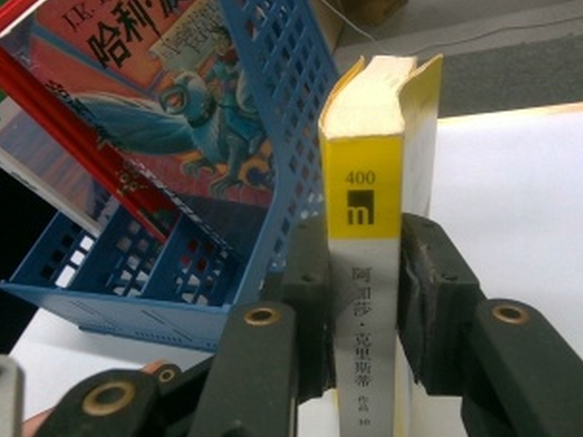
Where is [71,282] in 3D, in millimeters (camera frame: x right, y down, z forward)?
(-172, 51, 343)

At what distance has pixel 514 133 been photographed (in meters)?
0.355

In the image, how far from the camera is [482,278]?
291 mm

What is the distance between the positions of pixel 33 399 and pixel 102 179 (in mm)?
252

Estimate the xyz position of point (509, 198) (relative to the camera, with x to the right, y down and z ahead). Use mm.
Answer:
(174, -16, 319)

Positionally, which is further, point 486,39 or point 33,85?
point 486,39

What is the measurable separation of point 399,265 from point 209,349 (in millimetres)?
290

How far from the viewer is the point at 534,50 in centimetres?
134.4

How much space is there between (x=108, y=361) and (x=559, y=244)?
396 millimetres

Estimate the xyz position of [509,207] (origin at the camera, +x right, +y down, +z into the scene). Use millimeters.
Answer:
(171, -8, 314)

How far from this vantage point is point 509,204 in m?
0.316

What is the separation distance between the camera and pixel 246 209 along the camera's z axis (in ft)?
1.161

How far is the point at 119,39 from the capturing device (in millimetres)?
266

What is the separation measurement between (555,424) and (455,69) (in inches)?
63.32

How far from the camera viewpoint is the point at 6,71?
0.239 meters

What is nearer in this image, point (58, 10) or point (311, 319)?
point (311, 319)

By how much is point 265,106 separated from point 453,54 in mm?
1462

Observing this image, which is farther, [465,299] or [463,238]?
[463,238]

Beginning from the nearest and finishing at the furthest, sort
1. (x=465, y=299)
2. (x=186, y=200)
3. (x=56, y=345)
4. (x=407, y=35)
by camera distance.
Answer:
1. (x=465, y=299)
2. (x=186, y=200)
3. (x=56, y=345)
4. (x=407, y=35)

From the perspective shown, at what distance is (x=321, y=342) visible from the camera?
0.078m

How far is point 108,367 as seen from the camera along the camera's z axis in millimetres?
395

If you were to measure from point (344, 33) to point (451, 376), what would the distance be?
2.033 meters

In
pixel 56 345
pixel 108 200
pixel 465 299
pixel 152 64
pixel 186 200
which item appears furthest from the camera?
pixel 56 345
